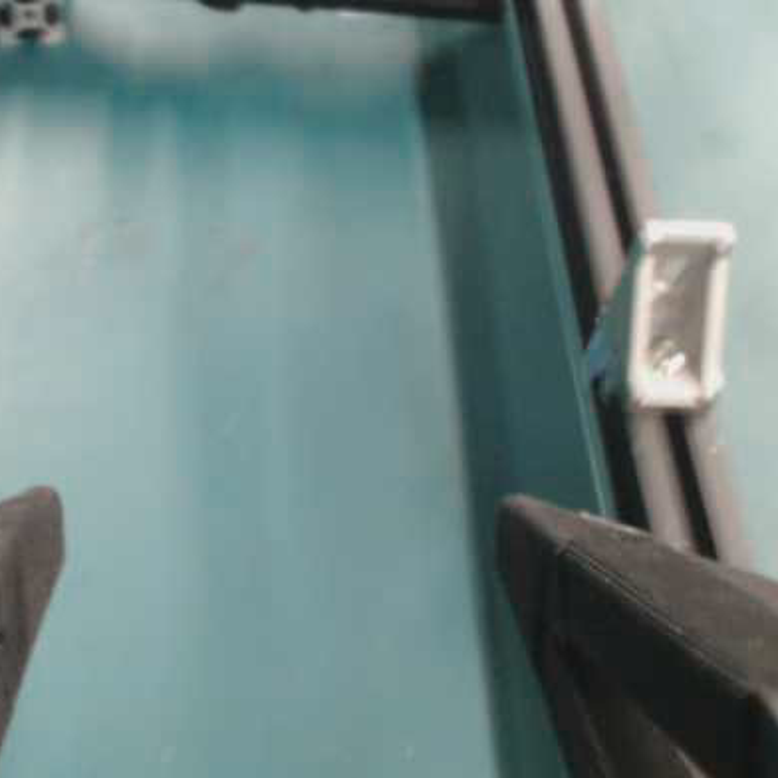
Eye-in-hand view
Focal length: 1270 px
[request] Please tell me how long the small silver bracket at x=661, y=322 is. Tell me briefly.
[reply] Maybe 1.6 inches.
[request] What gripper opening do I need for the small silver bracket at x=661, y=322? Tell me briefly.
[reply] I'd put it at 1.0 inches.
[request] Say the depth of the small silver bracket at x=661, y=322. Tell me briefly.
[reply] 10.9 inches from the camera.
